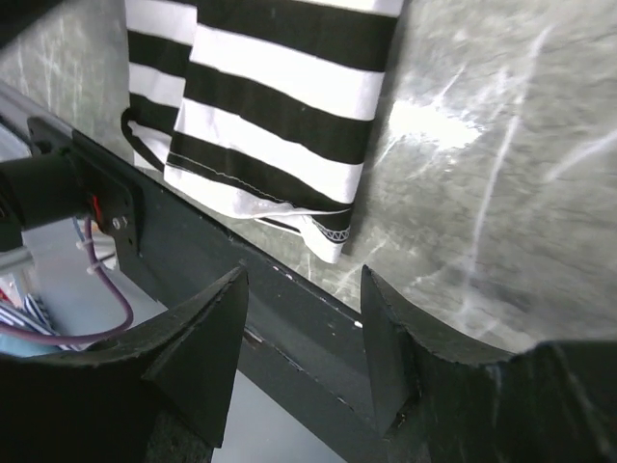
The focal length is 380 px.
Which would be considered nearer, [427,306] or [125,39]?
[427,306]

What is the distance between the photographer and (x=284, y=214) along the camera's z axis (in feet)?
0.619

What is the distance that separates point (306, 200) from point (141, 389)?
0.440 feet

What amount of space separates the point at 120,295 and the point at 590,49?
43.1 centimetres

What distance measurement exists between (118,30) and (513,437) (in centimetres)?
31.4

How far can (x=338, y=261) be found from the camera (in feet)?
0.677

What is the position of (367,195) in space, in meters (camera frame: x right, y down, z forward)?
(0.024, -0.016, 0.179)

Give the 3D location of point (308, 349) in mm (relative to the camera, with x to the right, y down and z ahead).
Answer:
(-5, 78, 244)

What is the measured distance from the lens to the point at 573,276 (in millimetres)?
137

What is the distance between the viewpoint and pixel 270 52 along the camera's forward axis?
17.3 centimetres

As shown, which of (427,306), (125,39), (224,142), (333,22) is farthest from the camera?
(125,39)

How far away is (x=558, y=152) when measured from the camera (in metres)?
0.127

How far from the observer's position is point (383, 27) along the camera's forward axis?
0.140 metres

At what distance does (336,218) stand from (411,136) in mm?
50

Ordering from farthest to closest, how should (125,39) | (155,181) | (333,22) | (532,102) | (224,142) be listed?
(155,181) → (125,39) → (224,142) → (333,22) → (532,102)

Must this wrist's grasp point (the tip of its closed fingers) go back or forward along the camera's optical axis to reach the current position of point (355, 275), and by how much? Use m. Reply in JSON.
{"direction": "forward", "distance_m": 0.053}

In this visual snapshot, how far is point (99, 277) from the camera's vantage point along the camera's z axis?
0.421 meters

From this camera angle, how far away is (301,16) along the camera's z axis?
157 millimetres

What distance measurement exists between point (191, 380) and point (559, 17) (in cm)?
14.5

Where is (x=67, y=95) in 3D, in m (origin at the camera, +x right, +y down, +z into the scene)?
(-0.227, -0.123, 0.342)

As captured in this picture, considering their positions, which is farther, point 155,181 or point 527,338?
point 155,181

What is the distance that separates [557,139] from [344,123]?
3.04 inches

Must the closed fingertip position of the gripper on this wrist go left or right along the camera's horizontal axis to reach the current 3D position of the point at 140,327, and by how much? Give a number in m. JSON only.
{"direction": "left", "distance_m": 0.036}

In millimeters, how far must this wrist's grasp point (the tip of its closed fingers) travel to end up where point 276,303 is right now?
108

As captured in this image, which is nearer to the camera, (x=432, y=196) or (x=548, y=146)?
(x=548, y=146)

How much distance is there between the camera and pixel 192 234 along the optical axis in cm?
28.6

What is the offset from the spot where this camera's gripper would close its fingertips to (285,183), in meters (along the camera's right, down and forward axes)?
(-0.010, -0.042, 0.042)
